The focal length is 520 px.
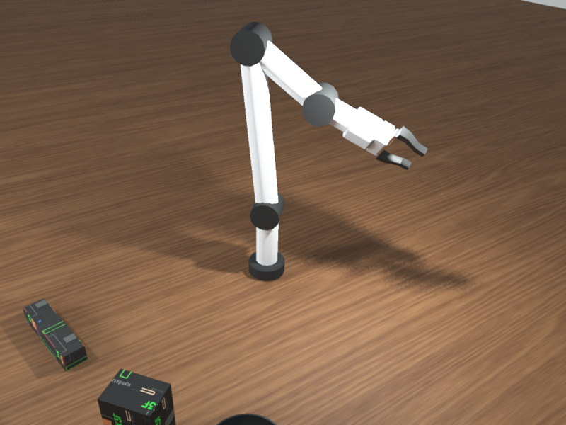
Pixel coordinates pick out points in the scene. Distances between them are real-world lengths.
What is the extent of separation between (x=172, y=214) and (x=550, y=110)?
1.750 metres

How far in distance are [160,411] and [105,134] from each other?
1.371m

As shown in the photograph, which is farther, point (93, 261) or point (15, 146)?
point (15, 146)

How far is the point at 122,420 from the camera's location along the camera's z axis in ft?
2.539

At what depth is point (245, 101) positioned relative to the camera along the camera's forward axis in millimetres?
1039

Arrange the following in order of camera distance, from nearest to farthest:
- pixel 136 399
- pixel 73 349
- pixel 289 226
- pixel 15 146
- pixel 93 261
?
1. pixel 136 399
2. pixel 73 349
3. pixel 93 261
4. pixel 289 226
5. pixel 15 146

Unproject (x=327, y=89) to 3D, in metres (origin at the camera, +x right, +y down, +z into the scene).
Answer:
(0.089, -0.244, 1.034)

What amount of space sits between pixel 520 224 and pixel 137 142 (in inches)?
51.15

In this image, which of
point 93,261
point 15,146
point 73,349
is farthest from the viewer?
point 15,146

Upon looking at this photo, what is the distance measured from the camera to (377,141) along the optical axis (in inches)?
40.28

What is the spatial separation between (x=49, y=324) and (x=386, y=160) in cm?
76.6

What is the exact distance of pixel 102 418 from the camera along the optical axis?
0.789m

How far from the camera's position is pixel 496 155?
1877 mm

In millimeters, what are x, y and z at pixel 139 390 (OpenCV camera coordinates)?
(-216, 267, 781)

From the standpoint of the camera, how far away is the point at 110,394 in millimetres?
773

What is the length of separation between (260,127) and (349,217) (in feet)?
1.742

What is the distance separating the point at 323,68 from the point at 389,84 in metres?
0.384

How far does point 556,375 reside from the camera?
102.5cm

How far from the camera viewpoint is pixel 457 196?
1615mm

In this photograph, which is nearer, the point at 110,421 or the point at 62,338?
the point at 110,421

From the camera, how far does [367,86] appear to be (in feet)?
8.187

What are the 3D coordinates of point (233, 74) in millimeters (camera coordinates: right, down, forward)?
(-245, -688, 2591)

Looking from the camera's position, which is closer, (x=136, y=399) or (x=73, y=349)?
(x=136, y=399)
